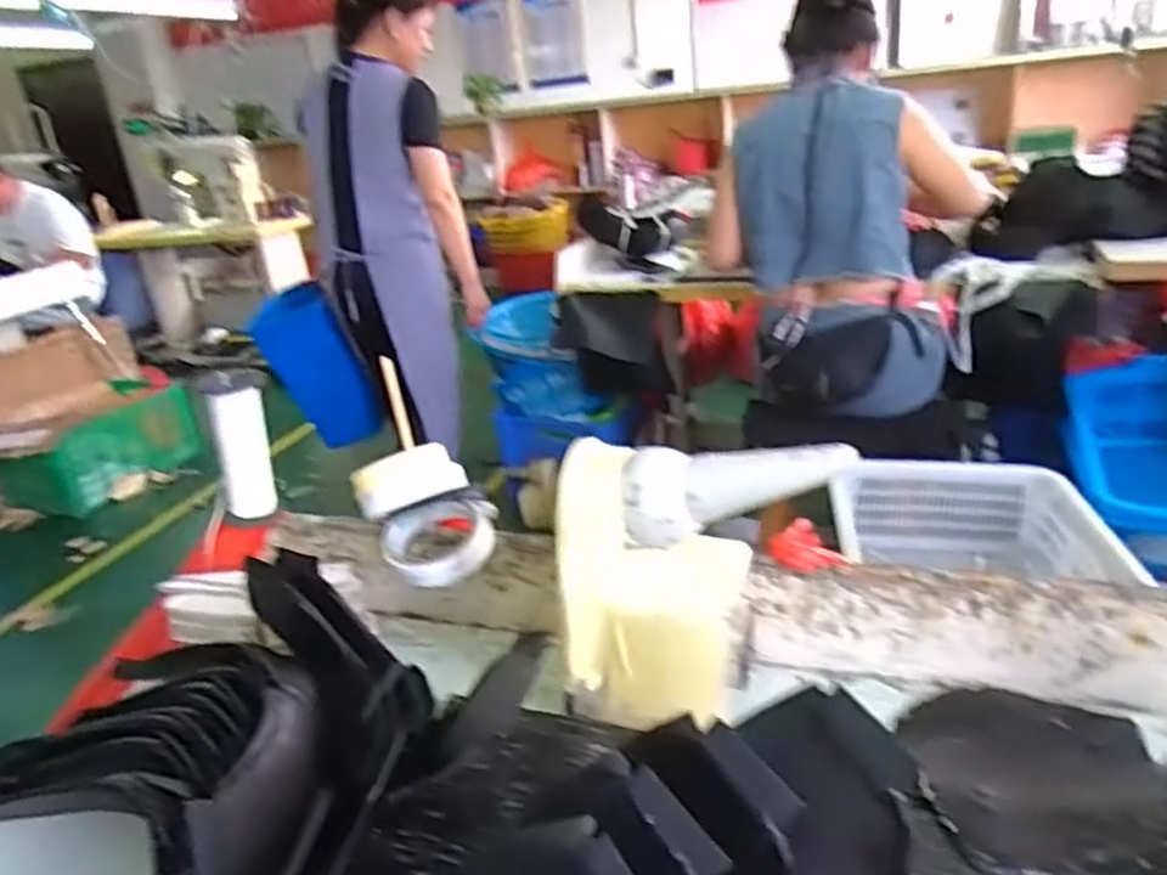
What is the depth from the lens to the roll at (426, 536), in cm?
73.8
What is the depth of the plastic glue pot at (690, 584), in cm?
57.2
